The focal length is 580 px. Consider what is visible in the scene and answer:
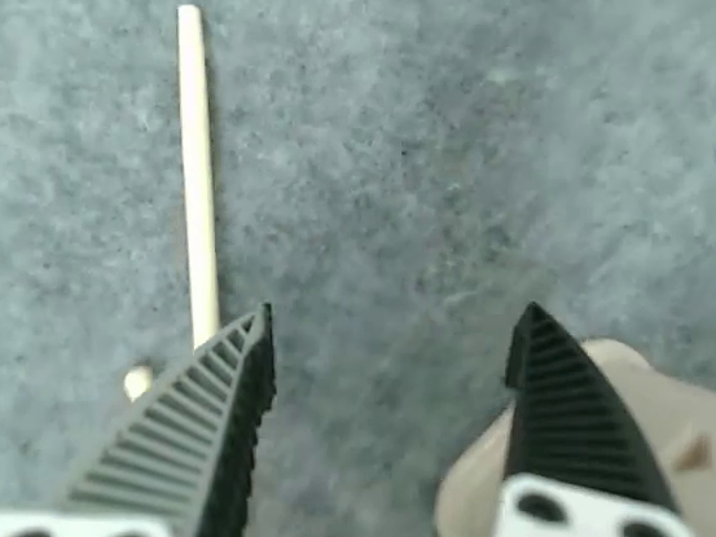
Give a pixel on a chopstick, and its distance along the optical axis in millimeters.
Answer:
(194,174), 124 millimeters

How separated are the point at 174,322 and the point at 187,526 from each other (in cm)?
5.9

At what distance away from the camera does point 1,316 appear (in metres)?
0.118

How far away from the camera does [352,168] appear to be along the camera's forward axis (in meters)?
0.133

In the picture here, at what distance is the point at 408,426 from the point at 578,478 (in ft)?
0.212

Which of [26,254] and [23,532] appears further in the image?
[26,254]

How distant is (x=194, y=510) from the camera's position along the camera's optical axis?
0.077m

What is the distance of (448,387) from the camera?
146mm

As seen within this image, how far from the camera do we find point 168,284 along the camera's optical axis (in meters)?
0.126

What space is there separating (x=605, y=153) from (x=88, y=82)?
0.122 m

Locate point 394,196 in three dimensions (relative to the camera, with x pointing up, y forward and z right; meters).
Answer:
(0.017, 0.137, 0.008)

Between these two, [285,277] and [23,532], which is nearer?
[23,532]

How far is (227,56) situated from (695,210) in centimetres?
12.6

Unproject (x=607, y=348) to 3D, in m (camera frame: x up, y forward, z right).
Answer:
(-0.020, 0.153, 0.064)

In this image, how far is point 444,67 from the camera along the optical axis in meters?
0.136

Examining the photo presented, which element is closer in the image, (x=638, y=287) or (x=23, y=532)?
(x=23, y=532)

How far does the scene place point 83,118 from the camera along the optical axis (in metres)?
0.118

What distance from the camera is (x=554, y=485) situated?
0.080 meters
